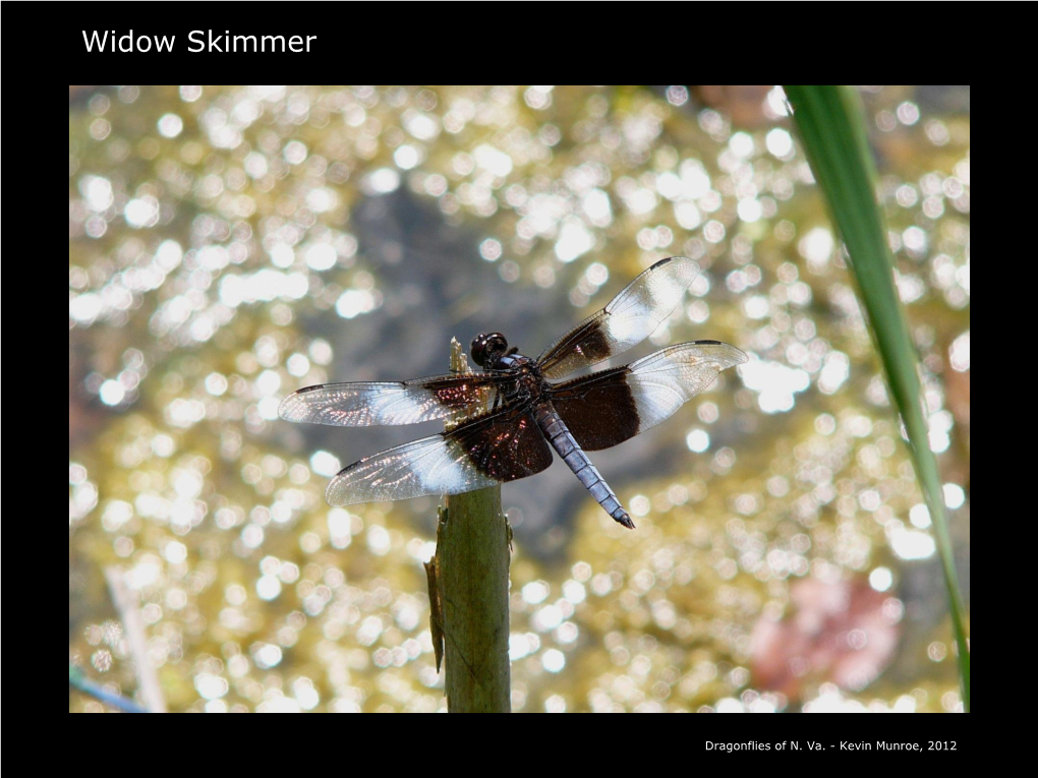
1. distance from camera to the dragonfly near (527, 402), in m?
0.177
2. Measure longest side of the dragonfly near (527, 402). Measure in m.
0.072
